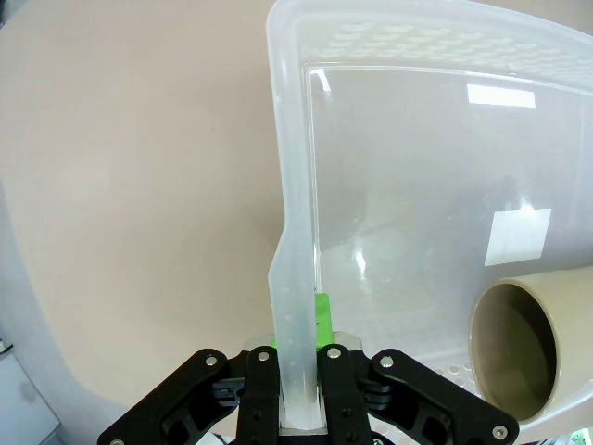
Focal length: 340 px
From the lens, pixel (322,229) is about 23cm away.
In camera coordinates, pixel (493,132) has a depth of 19cm.
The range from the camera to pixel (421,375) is 9cm.
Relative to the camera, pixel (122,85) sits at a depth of 25cm.
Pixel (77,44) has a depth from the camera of 25cm.
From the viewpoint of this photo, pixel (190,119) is 25cm away.
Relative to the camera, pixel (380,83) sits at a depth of 19cm.
